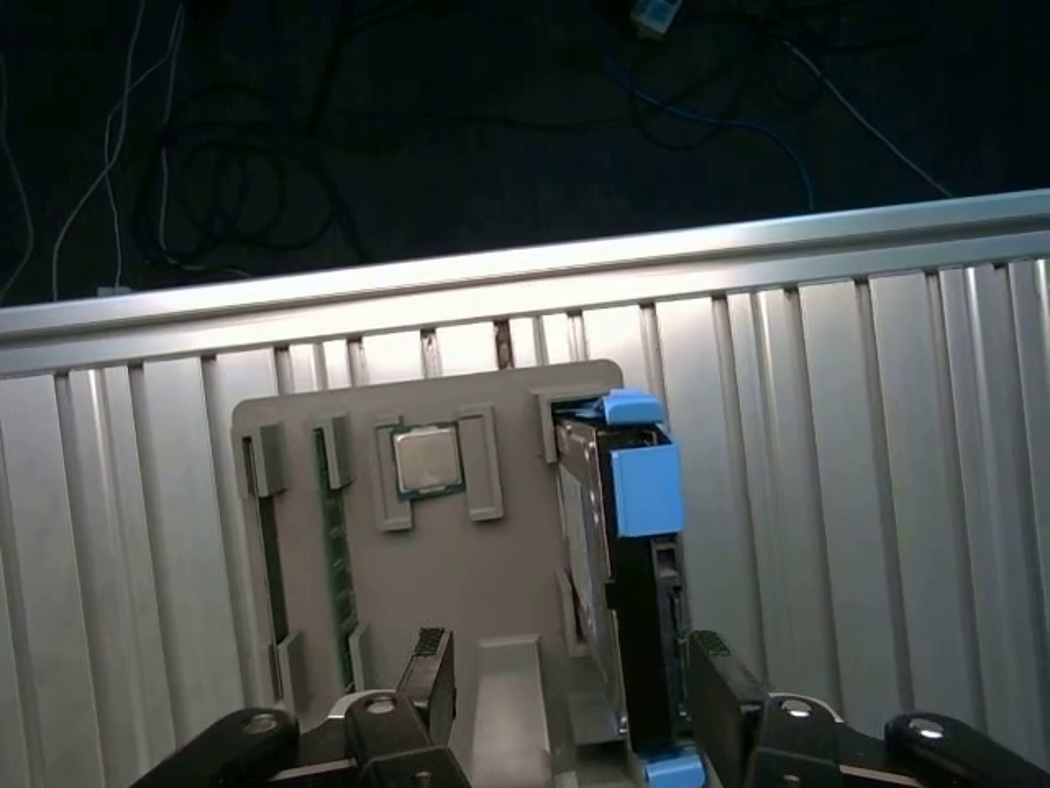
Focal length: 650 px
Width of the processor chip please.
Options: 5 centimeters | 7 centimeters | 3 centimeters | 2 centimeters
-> 3 centimeters
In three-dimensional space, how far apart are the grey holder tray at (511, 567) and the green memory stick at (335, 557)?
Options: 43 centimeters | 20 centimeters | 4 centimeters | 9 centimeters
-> 9 centimeters
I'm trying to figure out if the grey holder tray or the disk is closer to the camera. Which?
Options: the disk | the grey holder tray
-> the disk
